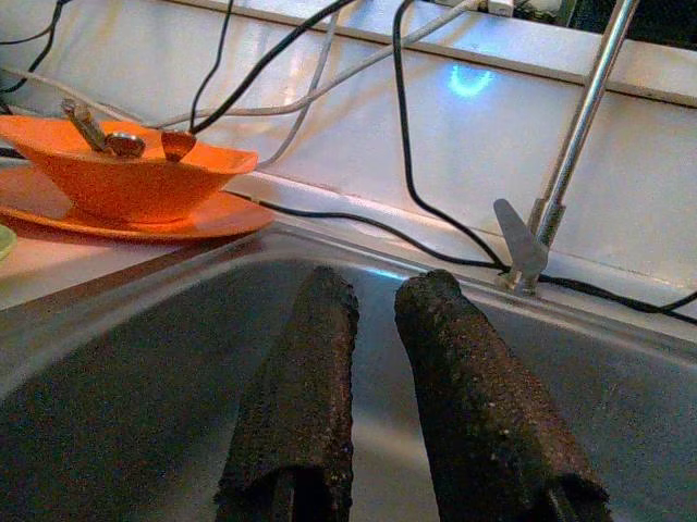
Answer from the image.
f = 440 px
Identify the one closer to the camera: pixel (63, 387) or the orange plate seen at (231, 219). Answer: pixel (63, 387)
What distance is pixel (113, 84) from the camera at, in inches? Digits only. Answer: 20.5
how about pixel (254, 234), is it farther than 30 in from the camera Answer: no
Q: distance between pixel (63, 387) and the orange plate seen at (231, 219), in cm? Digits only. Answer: 20.9
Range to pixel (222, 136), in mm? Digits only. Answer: 500
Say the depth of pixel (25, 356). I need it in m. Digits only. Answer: 0.172
